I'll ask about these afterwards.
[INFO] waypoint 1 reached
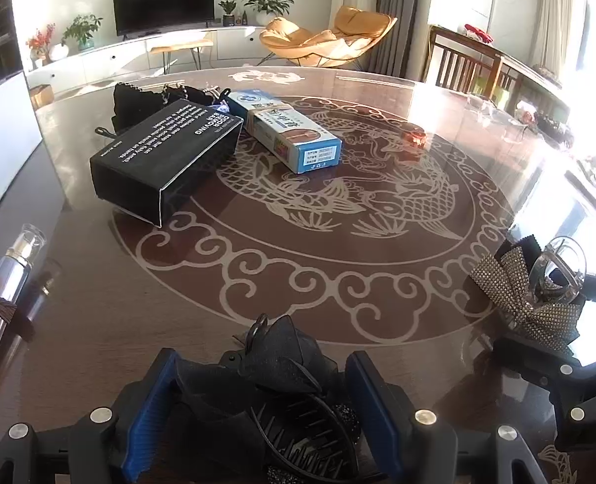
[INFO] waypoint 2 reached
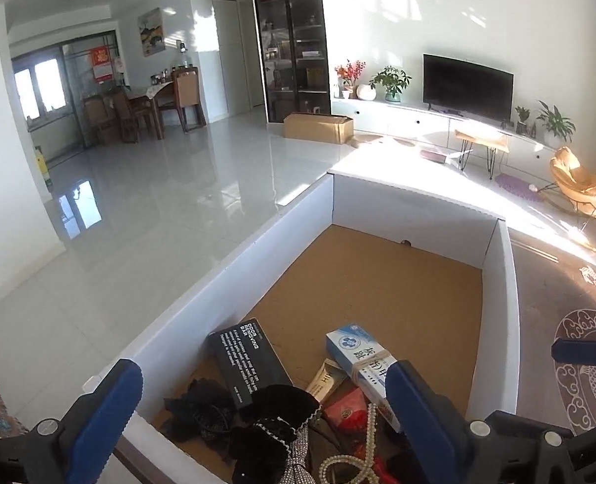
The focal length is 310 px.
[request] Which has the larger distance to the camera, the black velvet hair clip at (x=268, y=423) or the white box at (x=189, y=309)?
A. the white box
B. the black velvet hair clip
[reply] A
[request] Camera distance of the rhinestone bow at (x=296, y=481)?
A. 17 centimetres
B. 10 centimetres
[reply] A
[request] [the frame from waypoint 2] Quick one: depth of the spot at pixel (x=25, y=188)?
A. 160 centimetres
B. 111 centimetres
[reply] B
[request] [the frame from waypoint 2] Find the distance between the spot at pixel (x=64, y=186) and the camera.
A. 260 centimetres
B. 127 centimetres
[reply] A
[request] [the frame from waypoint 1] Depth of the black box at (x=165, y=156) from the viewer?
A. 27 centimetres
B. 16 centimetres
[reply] B
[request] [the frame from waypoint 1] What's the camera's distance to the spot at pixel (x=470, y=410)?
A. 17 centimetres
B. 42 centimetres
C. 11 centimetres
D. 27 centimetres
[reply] C
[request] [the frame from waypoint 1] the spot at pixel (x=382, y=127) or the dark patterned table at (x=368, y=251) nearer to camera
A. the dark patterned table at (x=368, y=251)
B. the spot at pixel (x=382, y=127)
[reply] A
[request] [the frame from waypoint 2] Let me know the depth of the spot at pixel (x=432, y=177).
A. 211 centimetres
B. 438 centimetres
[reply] A
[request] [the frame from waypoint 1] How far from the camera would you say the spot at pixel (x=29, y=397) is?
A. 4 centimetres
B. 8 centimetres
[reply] B
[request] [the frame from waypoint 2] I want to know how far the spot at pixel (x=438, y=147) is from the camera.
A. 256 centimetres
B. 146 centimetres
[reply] A
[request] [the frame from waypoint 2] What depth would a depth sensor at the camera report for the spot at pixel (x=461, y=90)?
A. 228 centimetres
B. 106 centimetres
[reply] A
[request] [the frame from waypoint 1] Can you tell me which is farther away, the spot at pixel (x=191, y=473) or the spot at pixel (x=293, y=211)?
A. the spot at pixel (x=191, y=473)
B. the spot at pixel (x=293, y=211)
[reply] B
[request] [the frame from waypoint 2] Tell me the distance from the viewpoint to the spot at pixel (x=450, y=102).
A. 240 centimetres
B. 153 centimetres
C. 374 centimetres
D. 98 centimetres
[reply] A
